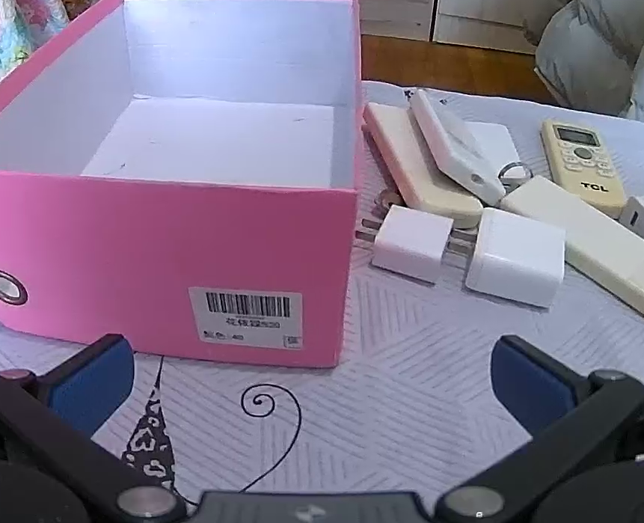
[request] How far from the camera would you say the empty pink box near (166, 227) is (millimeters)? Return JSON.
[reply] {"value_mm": 211}
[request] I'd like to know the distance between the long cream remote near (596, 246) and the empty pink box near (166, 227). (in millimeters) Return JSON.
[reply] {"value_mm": 259}
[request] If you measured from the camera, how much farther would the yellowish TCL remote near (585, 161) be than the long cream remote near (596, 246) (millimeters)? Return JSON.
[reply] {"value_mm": 77}
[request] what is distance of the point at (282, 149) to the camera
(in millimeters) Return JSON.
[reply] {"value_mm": 420}
